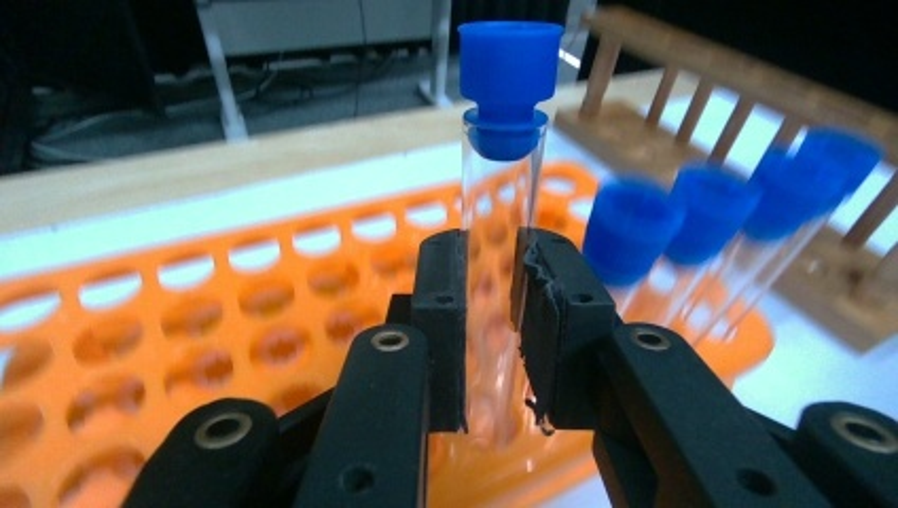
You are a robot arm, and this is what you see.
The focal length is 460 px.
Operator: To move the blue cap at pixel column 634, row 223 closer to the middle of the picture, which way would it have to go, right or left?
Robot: left
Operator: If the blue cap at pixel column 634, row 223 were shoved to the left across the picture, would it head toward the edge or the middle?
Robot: the middle
